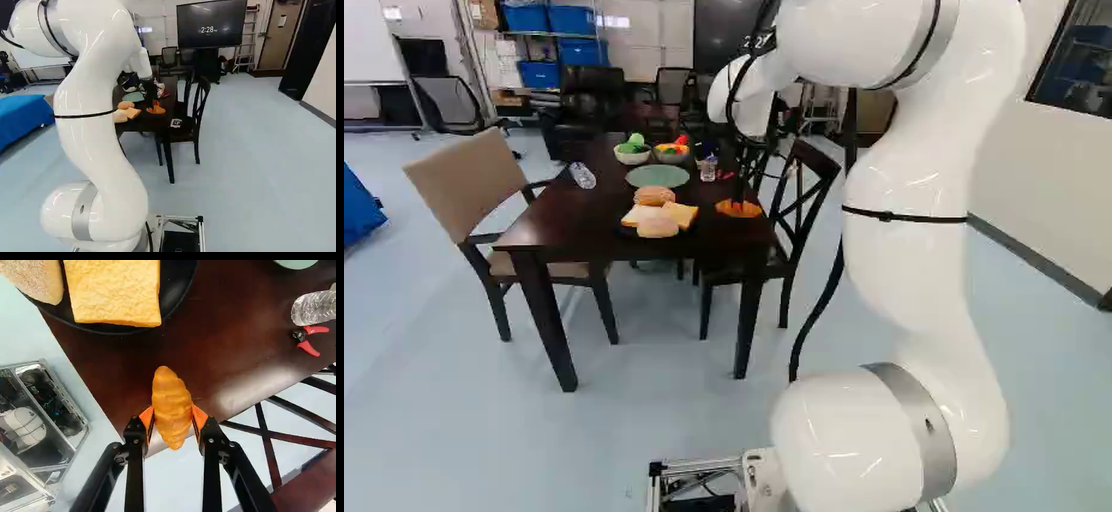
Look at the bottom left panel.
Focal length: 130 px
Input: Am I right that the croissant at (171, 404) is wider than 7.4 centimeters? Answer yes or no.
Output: No
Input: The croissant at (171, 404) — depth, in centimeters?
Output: The camera is 17 centimeters from the croissant at (171, 404).
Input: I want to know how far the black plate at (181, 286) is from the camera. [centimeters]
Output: 18 centimeters or so.
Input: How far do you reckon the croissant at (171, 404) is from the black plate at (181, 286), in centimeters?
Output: Just about 17 centimeters.
